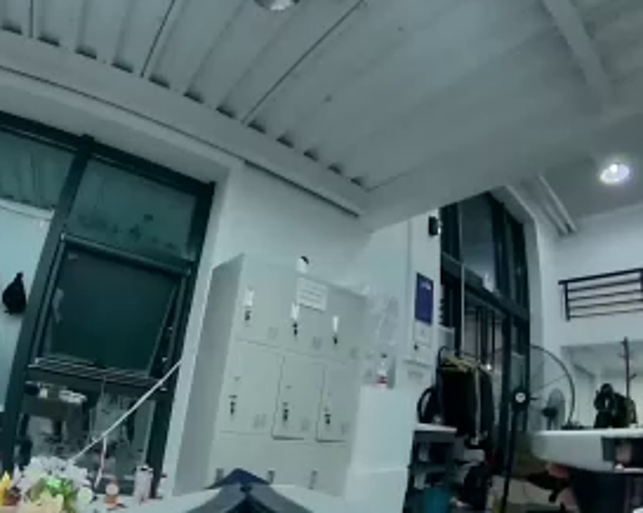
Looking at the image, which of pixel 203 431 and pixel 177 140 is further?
pixel 177 140

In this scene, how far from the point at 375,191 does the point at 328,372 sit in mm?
1705

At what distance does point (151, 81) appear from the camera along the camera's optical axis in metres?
2.06

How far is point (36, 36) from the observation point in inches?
62.64

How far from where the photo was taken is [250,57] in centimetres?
193.8

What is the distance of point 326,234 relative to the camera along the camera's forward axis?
2852mm

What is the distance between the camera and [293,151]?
2.69m

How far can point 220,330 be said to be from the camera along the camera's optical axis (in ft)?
5.70

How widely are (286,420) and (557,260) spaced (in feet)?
24.24

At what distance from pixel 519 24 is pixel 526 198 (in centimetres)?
552.7

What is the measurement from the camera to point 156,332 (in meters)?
2.22

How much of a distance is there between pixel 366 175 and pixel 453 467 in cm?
269.1

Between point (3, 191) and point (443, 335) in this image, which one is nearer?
point (3, 191)

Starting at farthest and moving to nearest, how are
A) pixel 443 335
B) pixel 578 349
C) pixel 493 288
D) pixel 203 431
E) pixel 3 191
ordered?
pixel 578 349 → pixel 493 288 → pixel 443 335 → pixel 3 191 → pixel 203 431

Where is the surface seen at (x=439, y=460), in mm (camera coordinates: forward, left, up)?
(2934, -1144, -1815)

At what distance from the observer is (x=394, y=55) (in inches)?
74.00

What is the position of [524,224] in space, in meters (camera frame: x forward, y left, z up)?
(6.879, -4.008, 0.697)

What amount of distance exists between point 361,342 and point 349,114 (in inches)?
58.05

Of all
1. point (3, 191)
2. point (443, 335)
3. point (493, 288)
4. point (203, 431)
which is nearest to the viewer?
point (203, 431)

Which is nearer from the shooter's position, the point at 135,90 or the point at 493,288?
the point at 135,90

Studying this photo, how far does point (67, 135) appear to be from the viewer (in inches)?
78.49

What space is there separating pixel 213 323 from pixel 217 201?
983 millimetres

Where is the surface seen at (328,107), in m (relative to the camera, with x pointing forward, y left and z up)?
(2.294, -0.064, 0.972)
